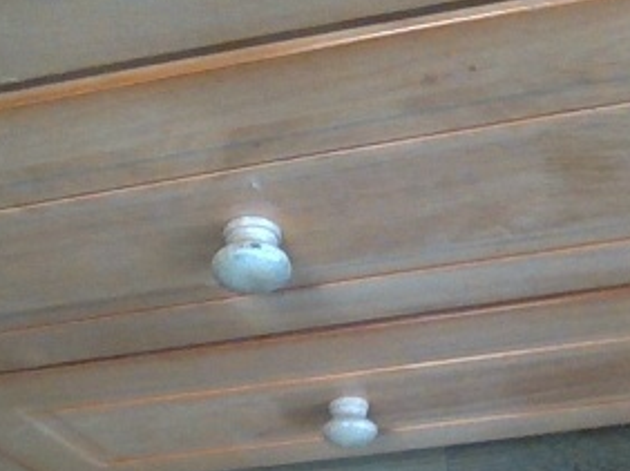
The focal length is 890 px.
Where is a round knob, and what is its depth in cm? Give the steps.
Pixel: (253, 266)
Edges: (252, 217), (252, 293)
Size in the image = 293 - 217 = 76 px
Real size: about 2.4 cm
Depth = focal length * real size / size in the image = 890 * 2.4 / 76 = 28.1 cm
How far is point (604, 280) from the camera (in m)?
0.327
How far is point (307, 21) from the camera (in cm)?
21.3
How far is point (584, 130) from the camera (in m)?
0.252
